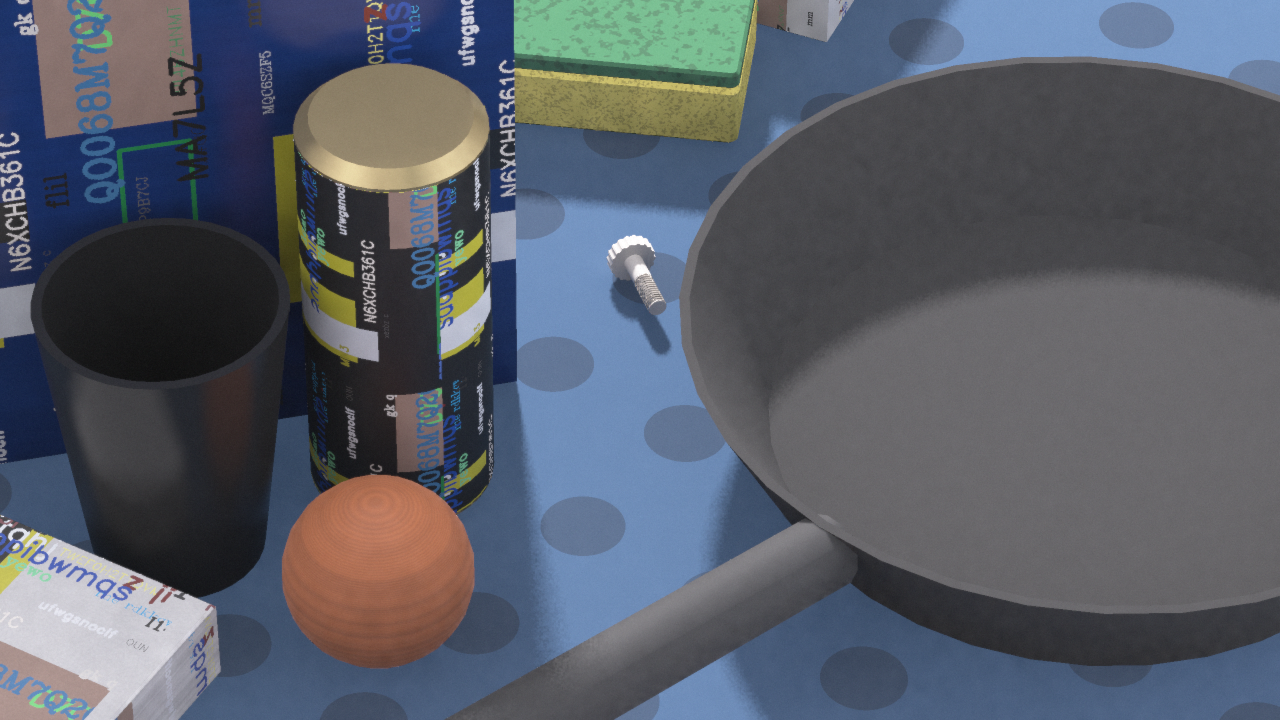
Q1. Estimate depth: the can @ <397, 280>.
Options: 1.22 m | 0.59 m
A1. 1.22 m

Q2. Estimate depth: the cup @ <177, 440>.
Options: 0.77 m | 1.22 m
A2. 1.22 m

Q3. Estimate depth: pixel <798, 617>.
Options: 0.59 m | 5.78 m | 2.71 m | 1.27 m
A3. 1.27 m

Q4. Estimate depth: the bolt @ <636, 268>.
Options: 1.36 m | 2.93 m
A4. 1.36 m

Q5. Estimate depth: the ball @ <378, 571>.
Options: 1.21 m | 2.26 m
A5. 1.21 m

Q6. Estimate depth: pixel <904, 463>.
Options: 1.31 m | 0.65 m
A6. 1.31 m

